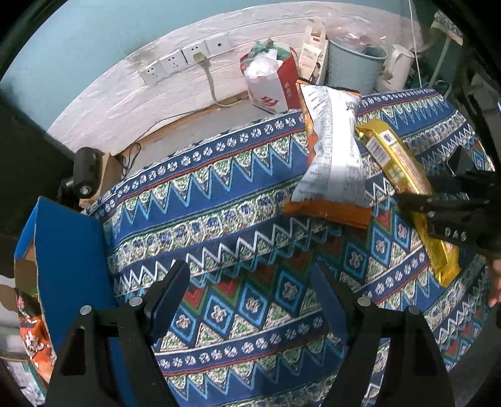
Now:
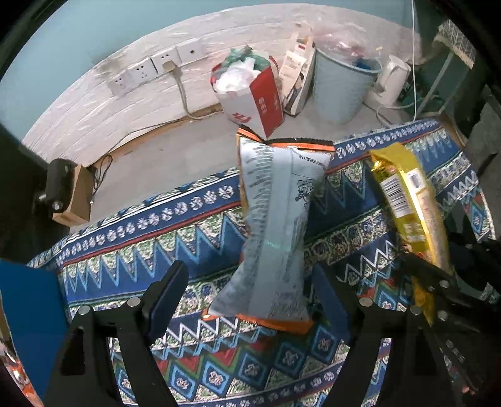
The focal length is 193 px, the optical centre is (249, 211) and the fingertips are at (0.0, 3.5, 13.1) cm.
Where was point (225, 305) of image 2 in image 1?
[310, 188]
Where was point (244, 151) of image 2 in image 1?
[305, 90]
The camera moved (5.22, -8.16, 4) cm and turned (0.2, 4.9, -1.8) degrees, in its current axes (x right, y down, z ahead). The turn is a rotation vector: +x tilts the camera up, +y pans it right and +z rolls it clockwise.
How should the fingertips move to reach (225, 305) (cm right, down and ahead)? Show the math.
Match in image 1: (310, 188)
Lens distortion: too large to triangulate
Depth by eye ≈ 11.5 cm
Right of the camera ≈ -1.5 cm
Down from the camera ≈ 6.2 cm
Offset = (right, down, depth) − fingertips = (-1.5, 6.2, 11.5) − (0.0, 3.5, 13.1) = (-1.5, 2.7, -1.6) cm
Is that point where the fingertips would close? no
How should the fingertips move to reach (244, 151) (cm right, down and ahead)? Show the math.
Match in image 1: (305, 90)
Lens distortion: too large to triangulate
Depth by eye ≈ 13.2 cm
Right of the camera = (x − centre x) × depth ÷ focal length = (244 − 249) × 13.2 ÷ 193 = -0.3 cm
Down from the camera = (y − centre y) × depth ÷ focal length = (151 − 211) × 13.2 ÷ 193 = -4.1 cm
Offset = (right, down, depth) − fingertips = (-0.3, -4.1, 13.2) − (0.0, 3.5, 13.1) = (-0.3, -7.6, 0.1) cm
Is that point where the fingertips would close? no
